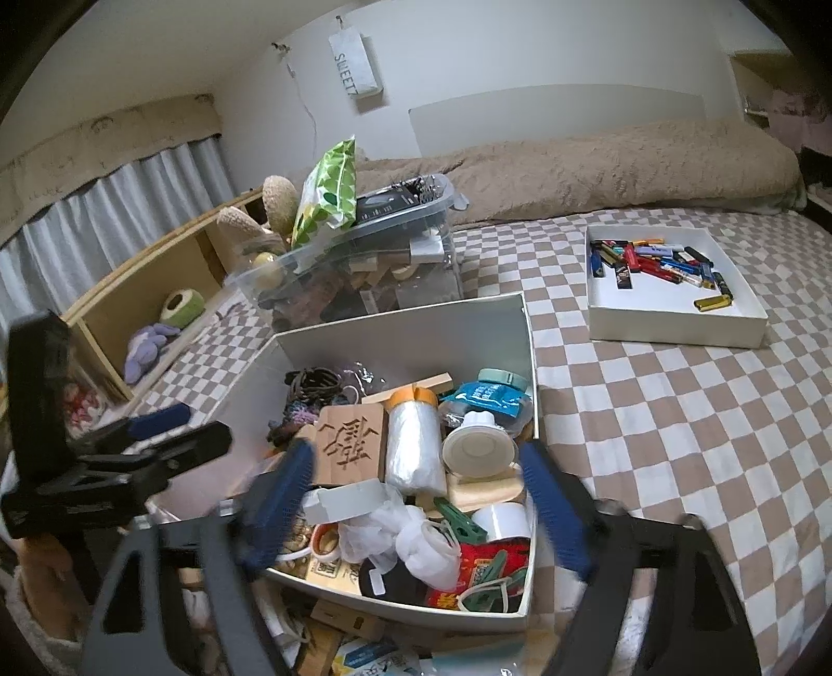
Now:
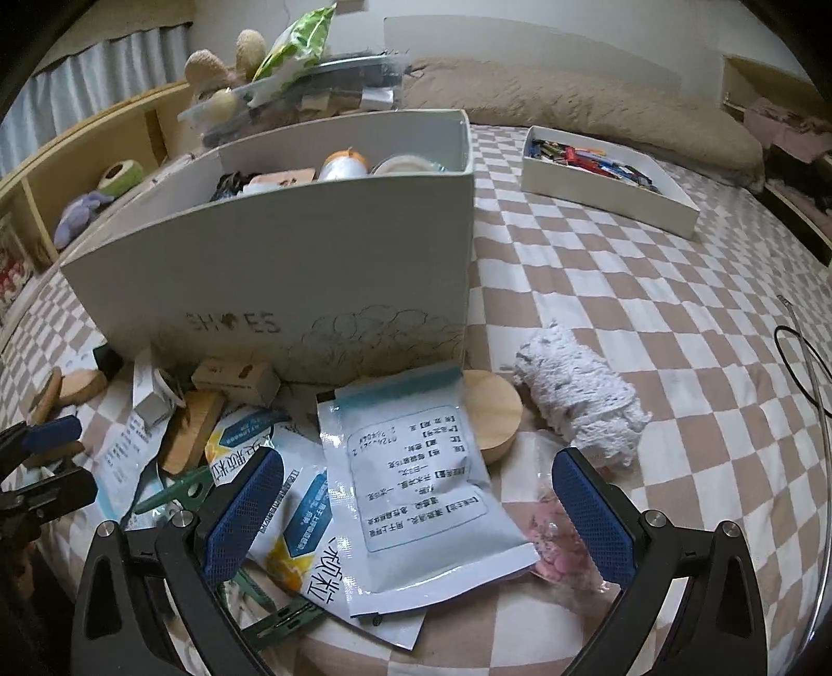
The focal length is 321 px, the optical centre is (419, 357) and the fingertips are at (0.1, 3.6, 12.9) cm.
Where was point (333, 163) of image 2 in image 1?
[400, 412]
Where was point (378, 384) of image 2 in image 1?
[465, 650]
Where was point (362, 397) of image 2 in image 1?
[453, 658]
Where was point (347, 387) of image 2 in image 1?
[440, 651]
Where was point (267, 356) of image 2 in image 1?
[374, 614]
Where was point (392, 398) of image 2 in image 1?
[476, 661]
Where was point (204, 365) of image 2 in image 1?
[320, 608]
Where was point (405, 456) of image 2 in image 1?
out of view
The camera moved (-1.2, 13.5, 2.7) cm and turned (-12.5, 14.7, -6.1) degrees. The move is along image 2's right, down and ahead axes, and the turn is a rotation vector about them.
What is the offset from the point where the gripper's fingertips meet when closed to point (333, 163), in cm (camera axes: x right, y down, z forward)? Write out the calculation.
Same point in image 1: (400, 412)
Lens distortion: too large to triangulate
Depth ≈ 21.0 cm
Right of the camera ≈ -6.7 cm
Down from the camera ≈ -15.1 cm
From the fingertips = (right, down, depth) − fingertips = (-6.7, -15.1, 21.0) − (0.1, 3.6, 12.9) = (-6.8, -18.7, 8.1) cm
Between the fingers? no
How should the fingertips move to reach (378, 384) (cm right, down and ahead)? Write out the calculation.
Same point in image 1: (465, 650)
Lens distortion: too large to triangulate
Depth ≈ 14.3 cm
Right of the camera = (x − centre x) × depth ÷ focal length = (378 − 419) × 14.3 ÷ 321 = -1.8 cm
Down from the camera = (y − centre y) × depth ÷ focal length = (384 − 357) × 14.3 ÷ 321 = 1.2 cm
From the fingertips = (right, down, depth) − fingertips = (-1.8, 1.2, 14.3) − (0.1, 3.6, 12.9) = (-1.9, -2.4, 1.4) cm
Between the fingers? no
